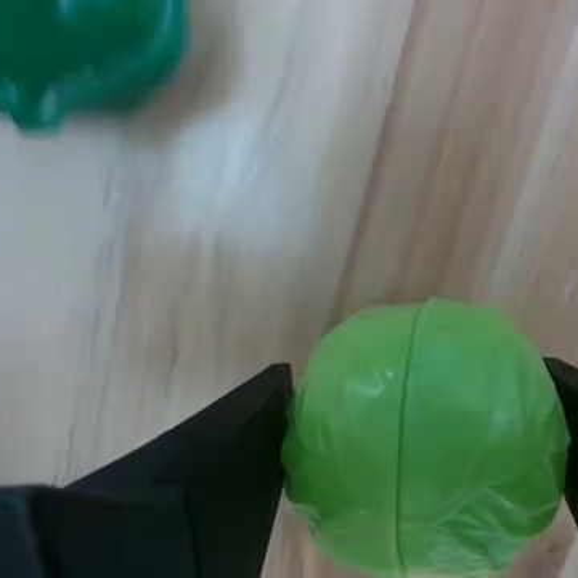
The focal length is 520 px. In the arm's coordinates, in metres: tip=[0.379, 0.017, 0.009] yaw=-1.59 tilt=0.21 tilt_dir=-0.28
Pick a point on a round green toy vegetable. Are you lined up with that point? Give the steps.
Round green toy vegetable: pixel (429, 439)
Where the gripper would land: (412, 385)
Error right in the picture ≈ -0.002 m
Error up in the picture ≈ 0.003 m
Picture right, in the arm's axes = (cos(yaw), sin(yaw)) = (cos(-1.59), sin(-1.59)) = (-0.019, -1.000)
Picture up, in the arm's axes = (-sin(yaw), cos(yaw)) = (1.000, -0.019)
Move = error right · picture right + error up · picture up = -0.002 · (-0.019, -1.000) + 0.003 · (1.000, -0.019) = (0.003, 0.002) m
Target = tip + move = (0.379, 0.017) + (0.003, 0.002) = (0.382, 0.019) m
Distance to move = √(0.003² + 0.002²) = 0.004 m
Lined up (within 0.02 m)? 0.004 < 0.02, so yes
